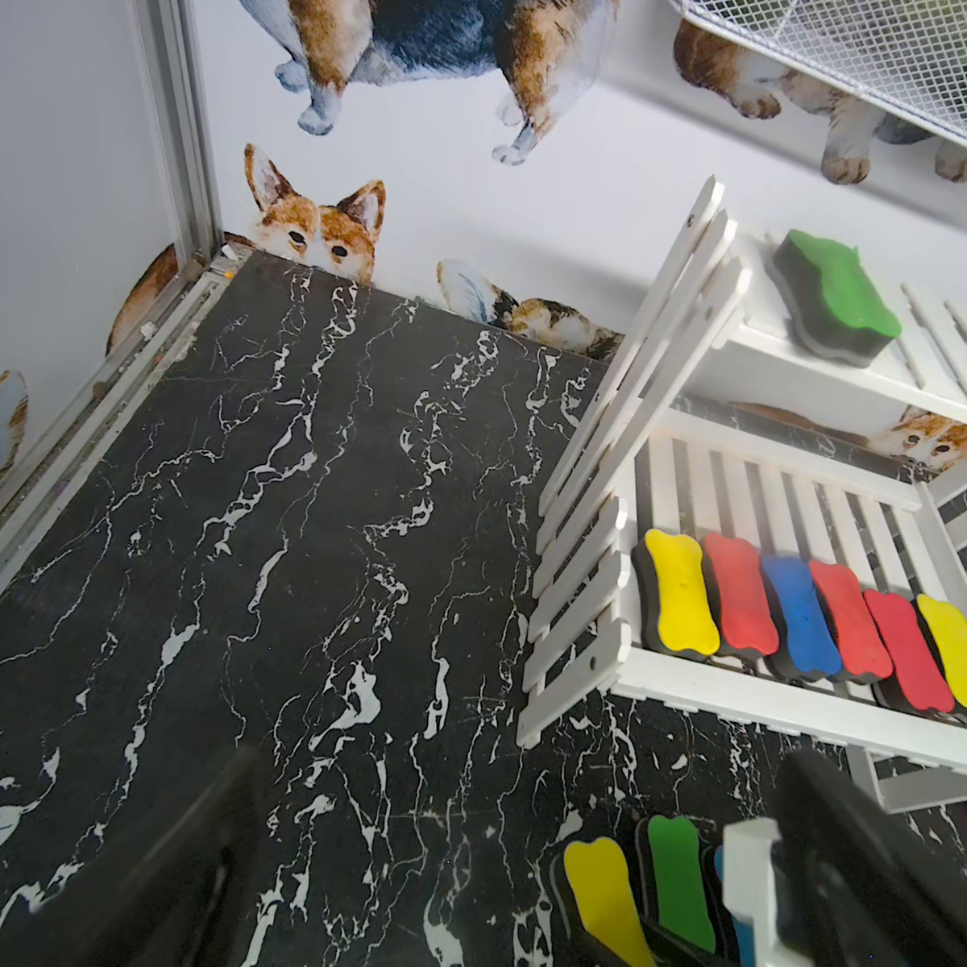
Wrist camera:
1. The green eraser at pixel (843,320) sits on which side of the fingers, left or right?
right
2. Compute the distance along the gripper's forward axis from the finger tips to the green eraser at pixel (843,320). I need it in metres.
0.167
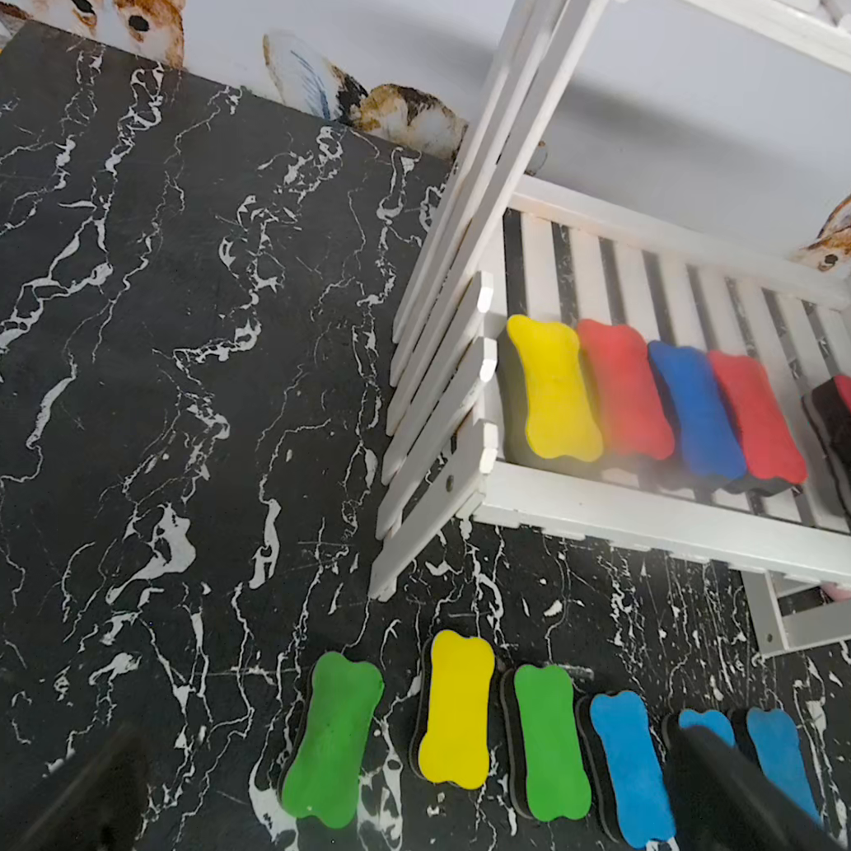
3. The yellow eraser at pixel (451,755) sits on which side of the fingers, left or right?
right
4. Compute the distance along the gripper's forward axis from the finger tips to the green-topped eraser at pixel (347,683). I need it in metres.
0.145
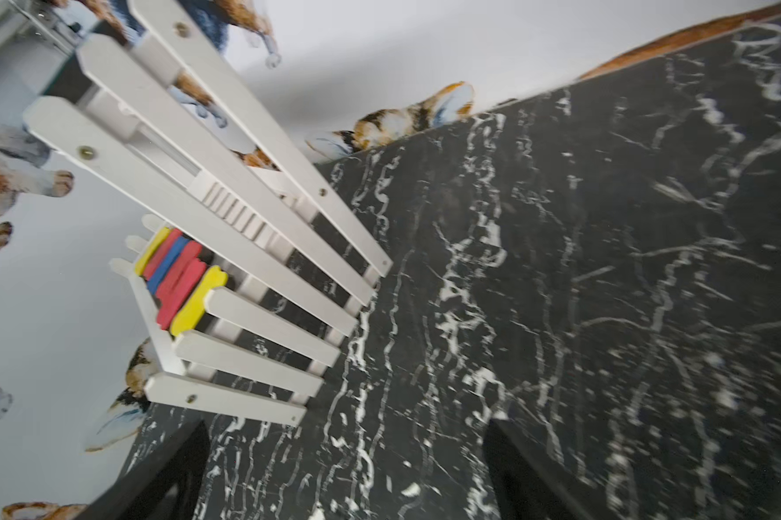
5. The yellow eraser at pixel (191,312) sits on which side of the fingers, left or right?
left
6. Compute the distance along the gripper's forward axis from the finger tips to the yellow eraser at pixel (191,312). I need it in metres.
0.154
